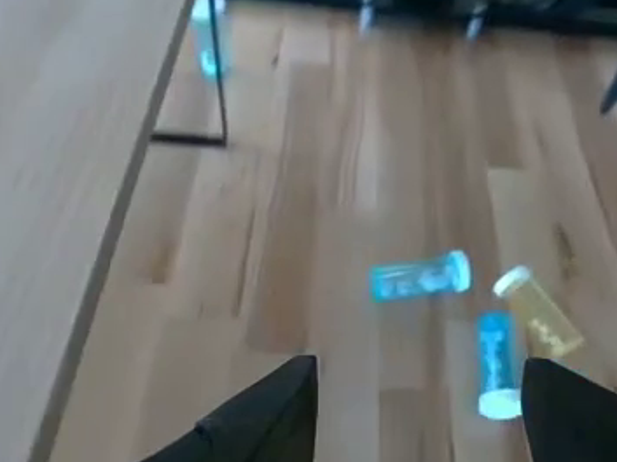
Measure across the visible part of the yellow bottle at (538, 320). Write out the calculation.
True size ≈ 6.3 cm
Endpoints: (502, 276), (565, 354)
Size in pixels = √((565 − 502)² + (354 − 276)²) = 100 px
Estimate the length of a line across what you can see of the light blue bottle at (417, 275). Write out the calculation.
True size ≈ 6.4 cm
Endpoints: (371, 282), (468, 269)
Size in pixels = √((468 − 371)² + (282 − 269)²) = 98 px
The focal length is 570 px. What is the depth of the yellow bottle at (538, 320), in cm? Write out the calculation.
Distance = focal length × true size ÷ size in pixels = 570 × 6.3 ÷ 100 = 35.9 cm
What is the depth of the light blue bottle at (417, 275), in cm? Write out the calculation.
Distance = focal length × true size ÷ size in pixels = 570 × 6.4 ÷ 98 = 37.2 cm
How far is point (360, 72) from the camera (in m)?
0.508
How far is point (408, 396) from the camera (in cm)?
34.1
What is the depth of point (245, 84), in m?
0.481
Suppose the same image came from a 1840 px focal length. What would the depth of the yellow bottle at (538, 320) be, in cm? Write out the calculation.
Distance = focal length × true size ÷ size in pixels = 1840 × 6.3 ÷ 100 = 115.9 cm
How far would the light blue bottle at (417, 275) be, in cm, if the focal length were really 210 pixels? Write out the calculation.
Distance = focal length × true size ÷ size in pixels = 210 × 6.4 ÷ 98 = 13.7 cm
